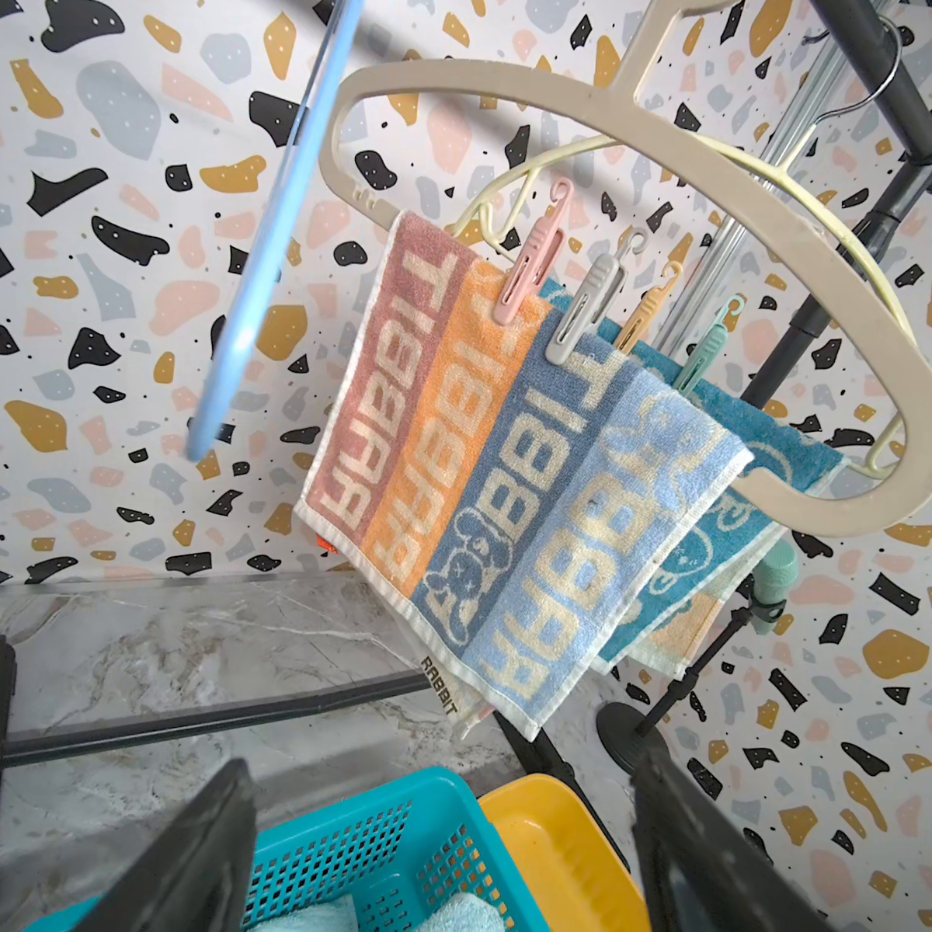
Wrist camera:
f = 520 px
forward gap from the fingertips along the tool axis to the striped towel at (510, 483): 224 mm
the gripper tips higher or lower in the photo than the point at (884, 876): Higher
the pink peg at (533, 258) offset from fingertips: 51 mm to the right, then 62 mm up, then 246 mm forward
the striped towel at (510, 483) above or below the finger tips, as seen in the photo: Above
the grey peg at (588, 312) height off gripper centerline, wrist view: 40 mm up
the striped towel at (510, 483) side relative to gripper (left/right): Right
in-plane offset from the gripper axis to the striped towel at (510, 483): 42 mm to the right, then 56 mm down
